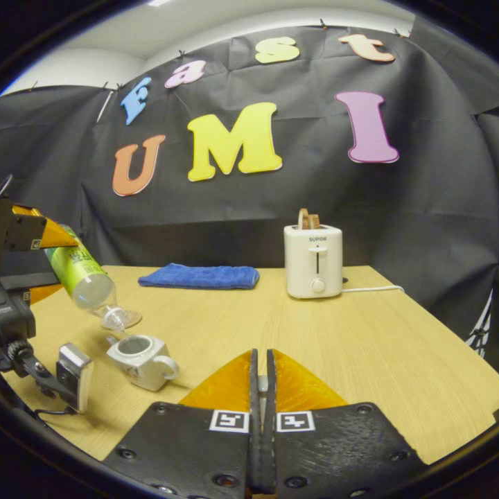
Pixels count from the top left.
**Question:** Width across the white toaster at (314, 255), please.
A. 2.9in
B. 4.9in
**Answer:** B

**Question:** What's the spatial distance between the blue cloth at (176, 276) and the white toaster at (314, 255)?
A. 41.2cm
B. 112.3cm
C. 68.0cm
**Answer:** A

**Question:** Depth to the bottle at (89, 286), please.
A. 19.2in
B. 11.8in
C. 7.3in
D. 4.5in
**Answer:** C

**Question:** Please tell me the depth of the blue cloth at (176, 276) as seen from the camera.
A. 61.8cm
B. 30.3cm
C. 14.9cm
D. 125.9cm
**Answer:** A

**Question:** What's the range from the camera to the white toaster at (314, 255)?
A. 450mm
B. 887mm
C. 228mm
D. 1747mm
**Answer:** A

